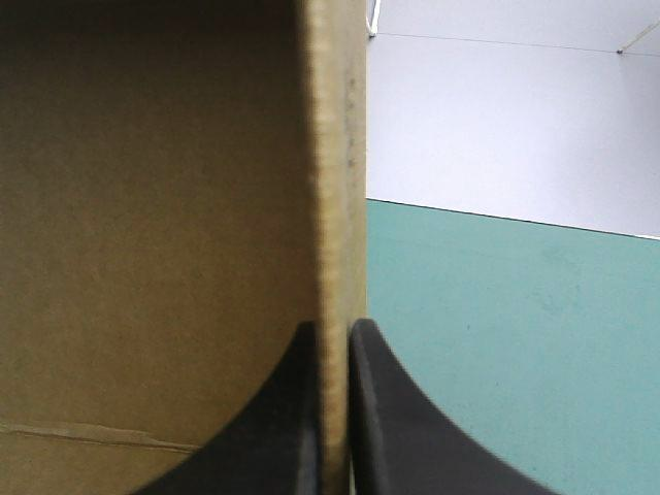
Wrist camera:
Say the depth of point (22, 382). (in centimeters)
20.3 cm.

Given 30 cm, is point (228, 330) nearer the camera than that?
yes

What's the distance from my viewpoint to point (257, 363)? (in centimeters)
Maybe 18.7 cm.

